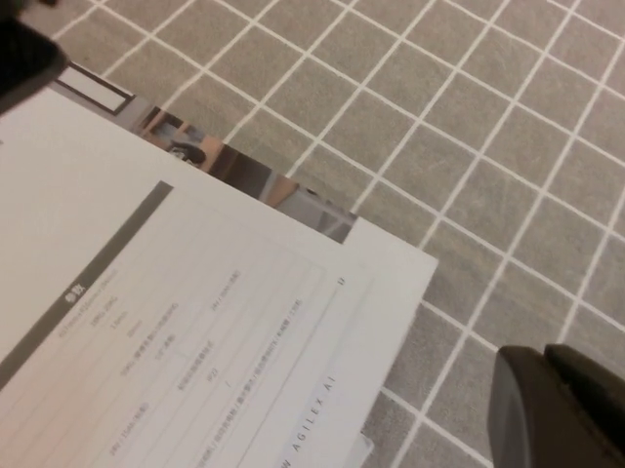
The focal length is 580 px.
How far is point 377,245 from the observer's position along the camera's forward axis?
0.294 m

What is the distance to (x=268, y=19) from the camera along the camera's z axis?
369 mm

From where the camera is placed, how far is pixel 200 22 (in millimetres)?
361

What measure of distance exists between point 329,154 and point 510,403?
0.793 feet

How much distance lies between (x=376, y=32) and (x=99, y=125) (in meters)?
0.181

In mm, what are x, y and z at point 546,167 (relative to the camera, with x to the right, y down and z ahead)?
(133, -40, 337)

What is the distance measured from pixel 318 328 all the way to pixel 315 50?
0.603 feet

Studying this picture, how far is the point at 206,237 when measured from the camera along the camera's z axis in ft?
0.918

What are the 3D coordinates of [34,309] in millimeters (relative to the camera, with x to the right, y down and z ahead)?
(-117, 31, 247)

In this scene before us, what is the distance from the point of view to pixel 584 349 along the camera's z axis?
0.939 feet

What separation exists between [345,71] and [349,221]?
0.106 meters

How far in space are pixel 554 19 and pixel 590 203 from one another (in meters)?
0.146

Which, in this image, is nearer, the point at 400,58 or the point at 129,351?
the point at 129,351

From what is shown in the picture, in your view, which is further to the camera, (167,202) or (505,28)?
(505,28)

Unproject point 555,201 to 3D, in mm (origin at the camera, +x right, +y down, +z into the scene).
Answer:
(134, -20, 327)

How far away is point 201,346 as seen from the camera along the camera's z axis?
0.251 meters

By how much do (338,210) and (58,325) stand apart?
144 millimetres

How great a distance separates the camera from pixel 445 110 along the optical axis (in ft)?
1.147

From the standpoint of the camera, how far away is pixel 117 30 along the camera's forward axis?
13.83 inches

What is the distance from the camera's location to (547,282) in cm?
30.2

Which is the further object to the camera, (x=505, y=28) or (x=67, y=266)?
(x=505, y=28)
